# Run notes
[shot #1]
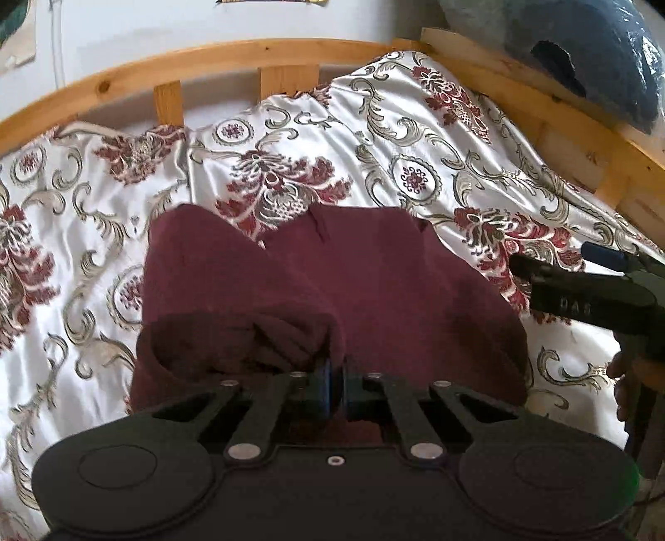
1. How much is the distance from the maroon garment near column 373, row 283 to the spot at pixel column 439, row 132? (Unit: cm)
Approx. 28.5 cm
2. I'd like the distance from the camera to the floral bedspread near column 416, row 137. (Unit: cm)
Approx. 40.2 cm
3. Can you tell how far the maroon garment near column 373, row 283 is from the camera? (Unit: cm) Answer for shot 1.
Approx. 28.5 cm
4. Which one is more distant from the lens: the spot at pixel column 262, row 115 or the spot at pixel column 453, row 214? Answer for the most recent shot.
The spot at pixel column 262, row 115
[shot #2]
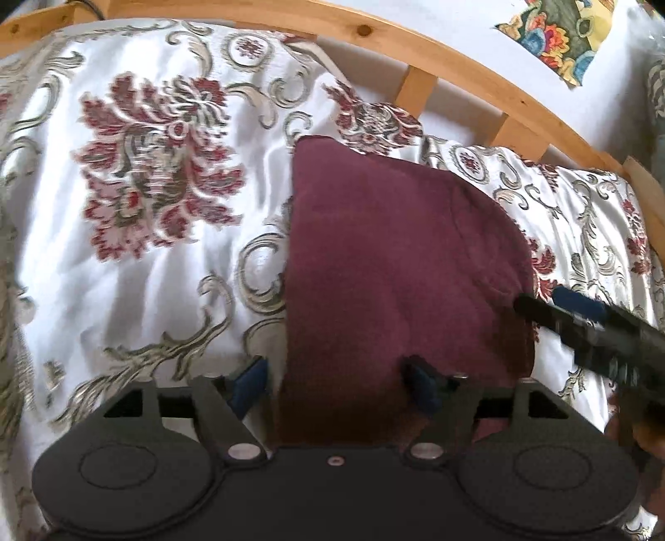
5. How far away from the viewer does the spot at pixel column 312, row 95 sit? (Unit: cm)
Approx. 33.0 cm
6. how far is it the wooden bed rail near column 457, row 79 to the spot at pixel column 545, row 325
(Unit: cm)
Approx. 40.5 cm
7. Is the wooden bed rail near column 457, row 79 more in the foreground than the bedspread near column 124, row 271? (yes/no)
No
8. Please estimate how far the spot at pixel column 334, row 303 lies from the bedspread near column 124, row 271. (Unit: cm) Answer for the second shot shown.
Approx. 13.6 cm
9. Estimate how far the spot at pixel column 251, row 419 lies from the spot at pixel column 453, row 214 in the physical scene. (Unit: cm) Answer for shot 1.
Approx. 34.8 cm
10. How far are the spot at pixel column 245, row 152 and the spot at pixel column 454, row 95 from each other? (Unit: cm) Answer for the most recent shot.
Approx. 36.7 cm
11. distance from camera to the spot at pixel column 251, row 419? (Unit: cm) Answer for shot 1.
Approx. 7.2 cm
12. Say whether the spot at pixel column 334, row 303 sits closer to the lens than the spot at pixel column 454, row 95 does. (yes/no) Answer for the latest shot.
Yes
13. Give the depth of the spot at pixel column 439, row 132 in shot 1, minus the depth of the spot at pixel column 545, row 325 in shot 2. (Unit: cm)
24.7 cm
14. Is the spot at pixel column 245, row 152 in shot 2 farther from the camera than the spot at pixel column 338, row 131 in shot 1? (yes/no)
No
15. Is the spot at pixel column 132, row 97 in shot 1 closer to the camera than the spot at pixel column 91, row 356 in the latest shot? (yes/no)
No
